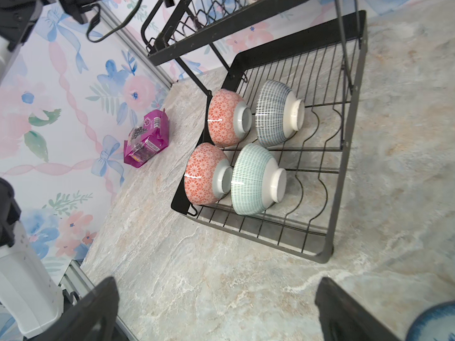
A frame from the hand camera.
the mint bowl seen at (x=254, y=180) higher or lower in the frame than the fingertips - Higher
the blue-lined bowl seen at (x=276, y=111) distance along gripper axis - 28.9 centimetres
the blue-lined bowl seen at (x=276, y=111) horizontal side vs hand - Right
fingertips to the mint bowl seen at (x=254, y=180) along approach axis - 20.5 centimetres
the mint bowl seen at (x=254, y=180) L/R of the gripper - Right
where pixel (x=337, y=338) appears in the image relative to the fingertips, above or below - Below
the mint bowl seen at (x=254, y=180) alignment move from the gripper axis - 4.8 centimetres right; 6.2 centimetres down
